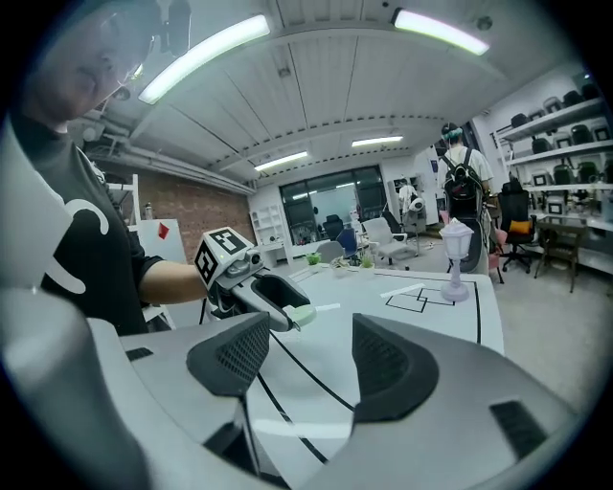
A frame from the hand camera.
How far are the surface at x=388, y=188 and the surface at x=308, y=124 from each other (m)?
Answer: Roughly 3.149 meters.
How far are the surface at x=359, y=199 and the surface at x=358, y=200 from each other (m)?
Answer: Roughly 0.052 meters.
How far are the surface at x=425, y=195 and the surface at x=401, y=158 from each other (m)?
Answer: Roughly 1.483 meters.
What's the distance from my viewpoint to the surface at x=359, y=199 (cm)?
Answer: The surface at x=359, y=199 sits about 432.7 centimeters away.
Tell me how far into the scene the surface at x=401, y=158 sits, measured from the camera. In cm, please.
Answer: About 393.3 centimeters from the camera.
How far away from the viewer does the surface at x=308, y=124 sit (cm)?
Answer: About 232.2 centimeters from the camera.
